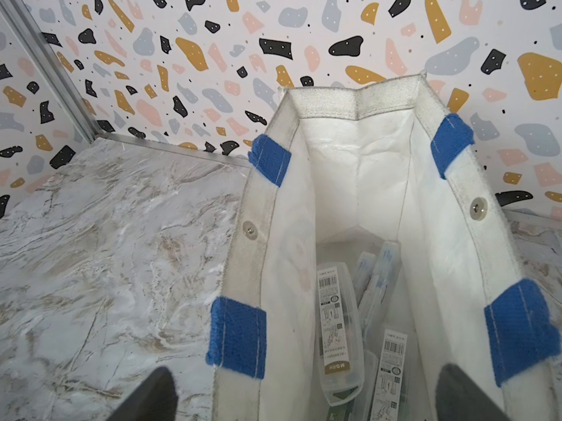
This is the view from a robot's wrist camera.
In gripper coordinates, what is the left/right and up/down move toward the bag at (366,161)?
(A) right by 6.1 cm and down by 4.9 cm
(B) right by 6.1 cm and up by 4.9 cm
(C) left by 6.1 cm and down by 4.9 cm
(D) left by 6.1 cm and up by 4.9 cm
A
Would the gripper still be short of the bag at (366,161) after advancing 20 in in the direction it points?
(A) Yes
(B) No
B
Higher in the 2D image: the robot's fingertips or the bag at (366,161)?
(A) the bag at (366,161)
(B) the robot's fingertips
A
